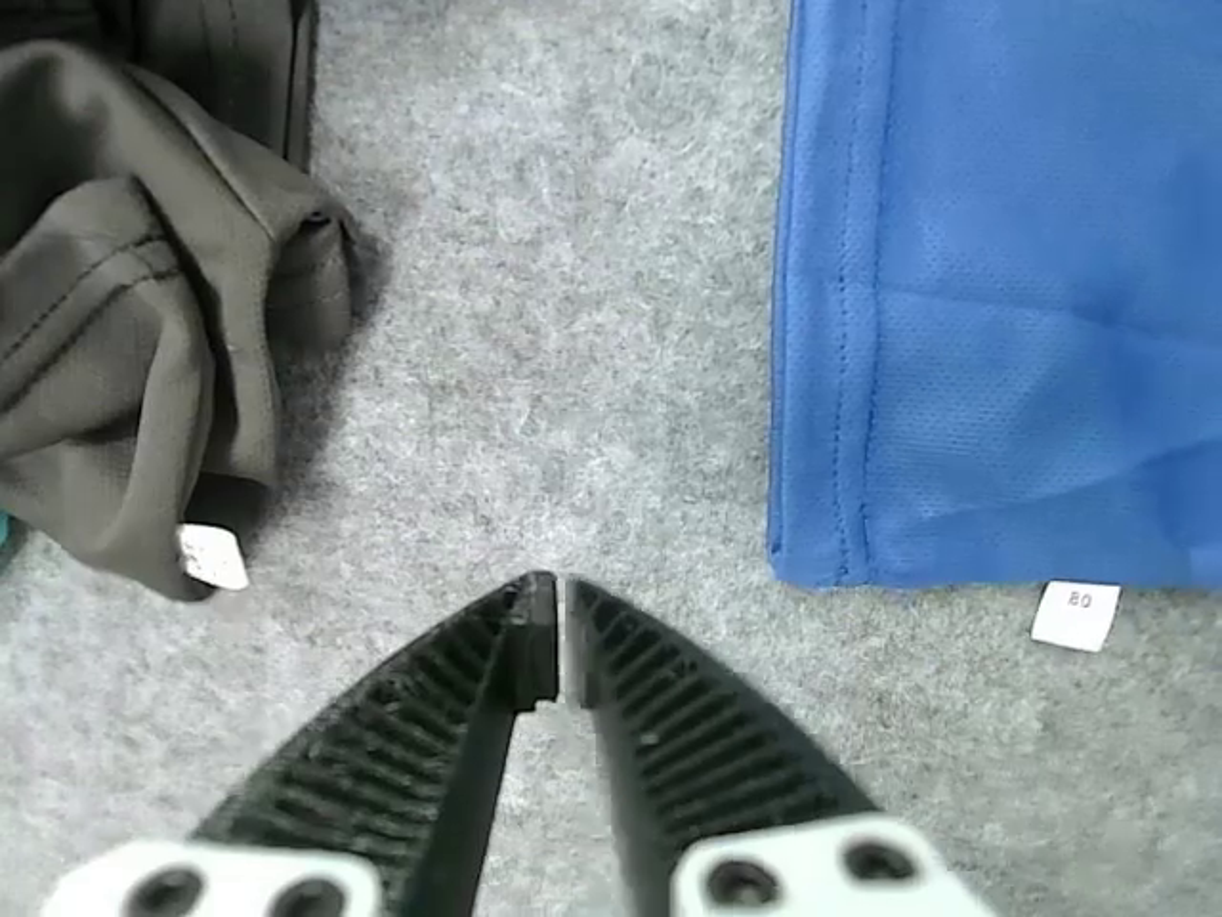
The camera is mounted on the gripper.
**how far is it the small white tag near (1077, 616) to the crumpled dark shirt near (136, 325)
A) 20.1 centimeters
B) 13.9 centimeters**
A) 20.1 centimeters

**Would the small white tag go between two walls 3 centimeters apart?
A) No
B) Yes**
B) Yes

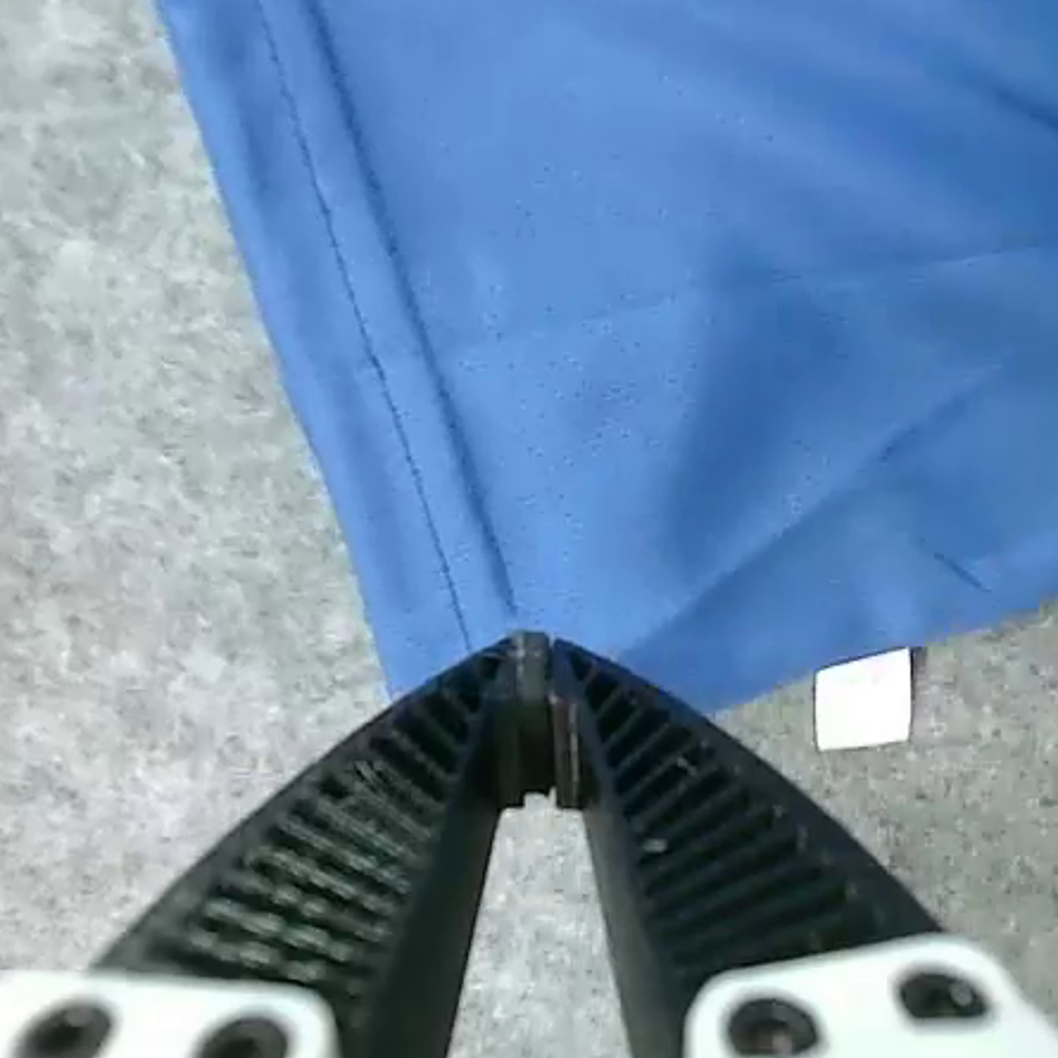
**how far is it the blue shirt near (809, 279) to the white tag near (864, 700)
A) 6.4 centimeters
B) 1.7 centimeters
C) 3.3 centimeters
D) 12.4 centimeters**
A) 6.4 centimeters

